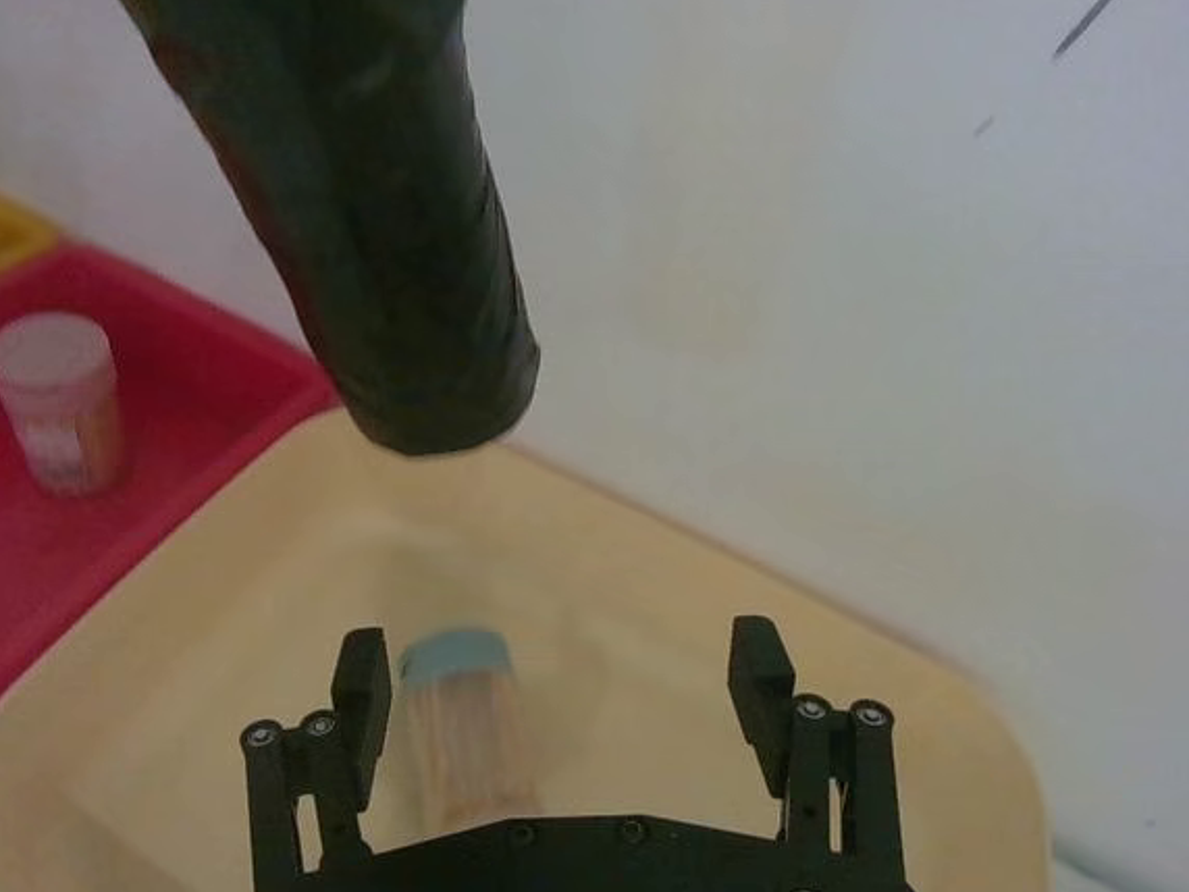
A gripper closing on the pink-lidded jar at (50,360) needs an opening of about 4.6 centimeters.
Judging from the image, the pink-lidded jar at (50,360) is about 8.9 centimeters long.
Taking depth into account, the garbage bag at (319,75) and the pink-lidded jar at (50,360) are 30.9 centimeters apart.
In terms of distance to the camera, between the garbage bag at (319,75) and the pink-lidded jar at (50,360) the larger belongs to the pink-lidded jar.
